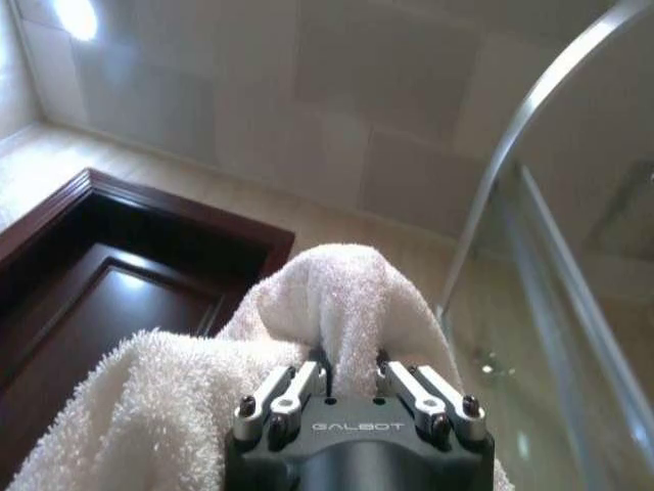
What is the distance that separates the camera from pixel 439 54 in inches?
42.82

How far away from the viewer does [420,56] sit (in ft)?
3.617

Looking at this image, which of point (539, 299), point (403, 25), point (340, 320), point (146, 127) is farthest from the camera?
point (146, 127)

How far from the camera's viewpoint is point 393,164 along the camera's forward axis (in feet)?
4.224

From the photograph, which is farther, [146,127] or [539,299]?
[146,127]

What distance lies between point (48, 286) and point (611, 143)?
5.995ft

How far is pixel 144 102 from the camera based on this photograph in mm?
1341

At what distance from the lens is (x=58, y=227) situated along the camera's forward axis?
1.075 m

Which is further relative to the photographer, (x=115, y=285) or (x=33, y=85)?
(x=33, y=85)

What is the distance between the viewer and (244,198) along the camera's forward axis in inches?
52.23

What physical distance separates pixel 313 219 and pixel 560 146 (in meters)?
0.881

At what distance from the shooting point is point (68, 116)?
1.433 metres

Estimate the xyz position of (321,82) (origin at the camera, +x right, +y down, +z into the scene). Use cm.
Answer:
(-3.1, -45.6, 119.8)

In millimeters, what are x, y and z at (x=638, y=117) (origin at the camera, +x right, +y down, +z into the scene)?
(947, -306, 1012)

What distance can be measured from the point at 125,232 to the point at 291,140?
66.8 cm

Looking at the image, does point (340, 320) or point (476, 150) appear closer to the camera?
point (340, 320)

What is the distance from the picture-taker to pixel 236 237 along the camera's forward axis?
115.4 cm

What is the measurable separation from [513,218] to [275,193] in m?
0.914

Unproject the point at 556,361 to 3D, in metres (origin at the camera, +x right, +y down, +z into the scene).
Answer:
(0.339, 0.125, 0.491)

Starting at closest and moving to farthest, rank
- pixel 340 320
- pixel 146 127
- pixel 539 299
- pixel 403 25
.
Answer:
1. pixel 340 320
2. pixel 539 299
3. pixel 403 25
4. pixel 146 127

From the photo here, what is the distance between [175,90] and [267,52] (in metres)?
0.405

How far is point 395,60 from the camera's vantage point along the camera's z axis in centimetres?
112.3

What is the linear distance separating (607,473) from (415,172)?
997 mm
